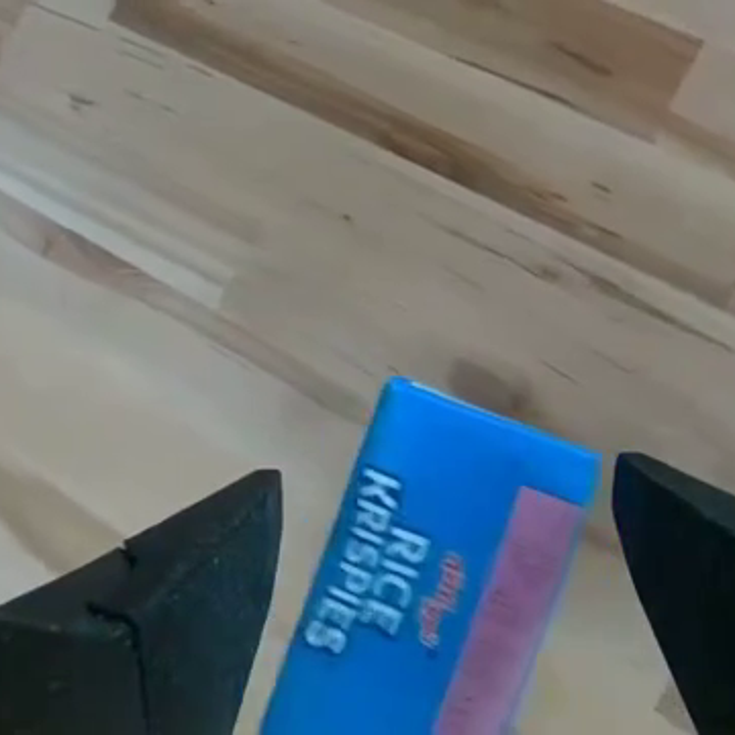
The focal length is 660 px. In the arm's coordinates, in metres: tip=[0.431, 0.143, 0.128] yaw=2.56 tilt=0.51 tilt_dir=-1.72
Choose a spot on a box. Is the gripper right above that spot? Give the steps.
Box: at (458, 529)
Where the gripper would land: (458, 479)
Gap right in the picture ≈ 0.000 m
Gap up in the picture ≈ -0.009 m
Picture right, in the arm's axes = (cos(yaw), sin(yaw)) = (cos(2.56), sin(2.56)) = (-0.836, 0.549)
Picture up, in the arm's axes = (-sin(yaw), cos(yaw)) = (-0.549, -0.836)
Move = gap right × picture right + gap up × picture up = 0.000 × (-0.836, 0.549) + (-0.009) × (-0.549, -0.836) = (0.005, 0.008) m
Goal = tip + move = (0.431, 0.143) + (0.005, 0.008) = (0.436, 0.151) m
Length of the move = √(0.005² + 0.008²) = 0.009 m
Lined up (within 0.02 m)? 0.009 < 0.02, so yes
